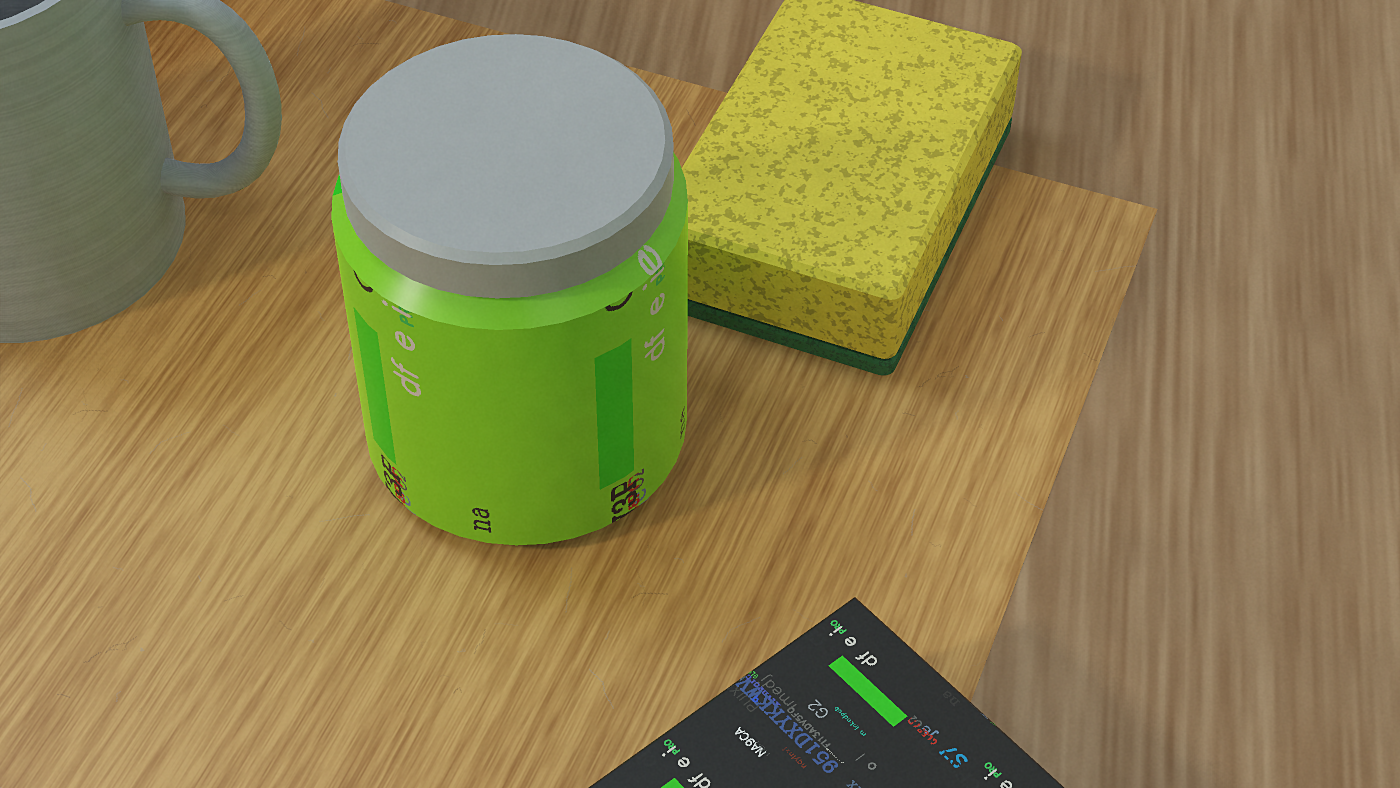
Answer this for the image: the mug located at (105, 155) closer to the camera than the jar located at (515, 286)? True or false?
false
Camera-to-sponge located at (843, 177) range? Tell me briefly.
Roughly 651 mm.
How far from the camera would you say the spot at pixel (875, 632) is? Tell me briefly.
It's roughly 545 mm from the lens.
What is the true 3D distance from the mug located at (105, 155) to the spot at pixel (723, 53)? Tell me briefly.
Best guess: 207 mm.
Quick one: depth of the spot at pixel (123, 248)? Tell me briefly.
Roughly 648 mm.
how far away is the jar located at (515, 286) from the sponge located at (843, 177)
Tell me briefly.
~149 mm
Report the depth value at the spot at pixel (766, 715). Tell me briefly.
It's roughly 530 mm from the lens.
So which is further, the spot at pixel (374, 337) or the spot at pixel (723, 53)? Tell me briefly.
The spot at pixel (723, 53) lies farther out.
